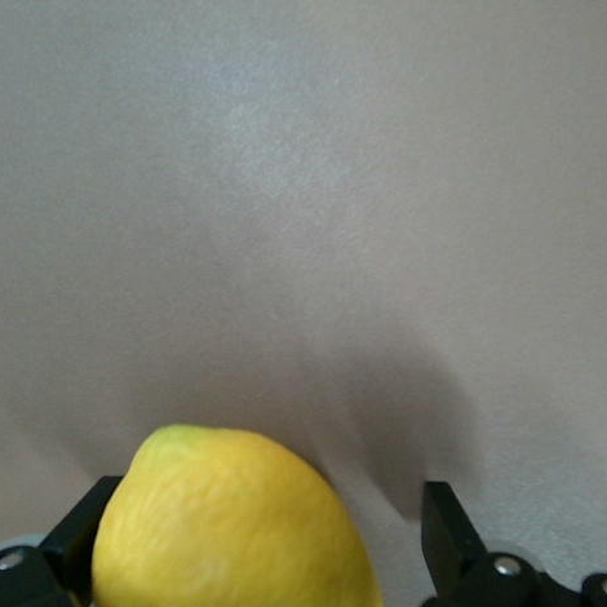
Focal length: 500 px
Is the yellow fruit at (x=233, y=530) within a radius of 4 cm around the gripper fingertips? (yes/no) No.
